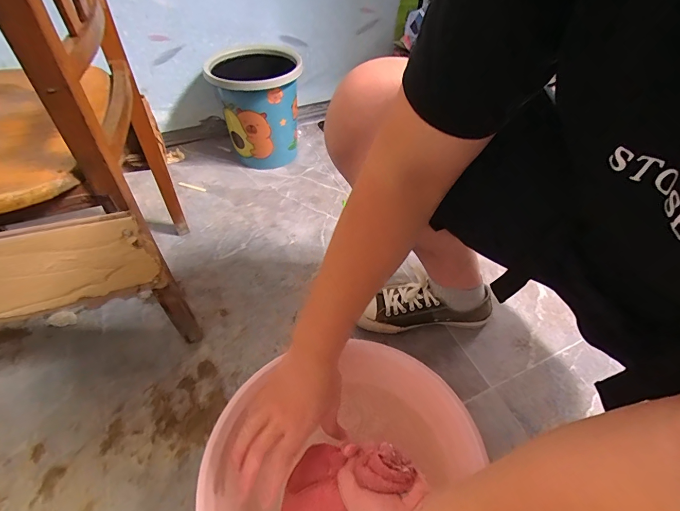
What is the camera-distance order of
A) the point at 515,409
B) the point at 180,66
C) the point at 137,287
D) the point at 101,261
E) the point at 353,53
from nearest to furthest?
the point at 101,261, the point at 137,287, the point at 515,409, the point at 180,66, the point at 353,53

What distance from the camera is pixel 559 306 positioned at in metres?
0.798

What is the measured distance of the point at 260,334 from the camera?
0.752 metres

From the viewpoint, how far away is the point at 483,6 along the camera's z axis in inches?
11.11

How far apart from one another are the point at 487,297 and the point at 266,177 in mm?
722

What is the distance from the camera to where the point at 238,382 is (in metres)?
0.689

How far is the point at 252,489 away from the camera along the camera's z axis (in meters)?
0.429

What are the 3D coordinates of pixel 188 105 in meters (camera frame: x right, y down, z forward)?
(-0.458, -0.452, 1.122)

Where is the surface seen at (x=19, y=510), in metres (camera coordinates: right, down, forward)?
(-0.463, 0.368, 0.537)

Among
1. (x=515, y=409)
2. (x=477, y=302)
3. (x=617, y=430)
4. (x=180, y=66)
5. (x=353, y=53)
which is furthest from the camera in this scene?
(x=353, y=53)

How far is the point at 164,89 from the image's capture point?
109.0cm

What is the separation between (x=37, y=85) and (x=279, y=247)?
59.8cm

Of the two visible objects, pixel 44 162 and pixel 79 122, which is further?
pixel 44 162

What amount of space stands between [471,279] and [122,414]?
2.154ft

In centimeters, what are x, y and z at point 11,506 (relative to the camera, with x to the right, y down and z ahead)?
(-48.0, 36.5, 54.1)

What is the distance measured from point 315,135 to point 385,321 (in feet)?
2.597

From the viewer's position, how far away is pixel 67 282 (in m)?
0.508

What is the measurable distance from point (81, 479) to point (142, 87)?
0.987 metres

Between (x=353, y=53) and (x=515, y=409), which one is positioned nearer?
(x=515, y=409)

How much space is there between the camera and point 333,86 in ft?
4.358

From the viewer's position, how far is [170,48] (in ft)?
3.371

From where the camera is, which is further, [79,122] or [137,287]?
[137,287]

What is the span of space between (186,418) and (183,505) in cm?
13.0
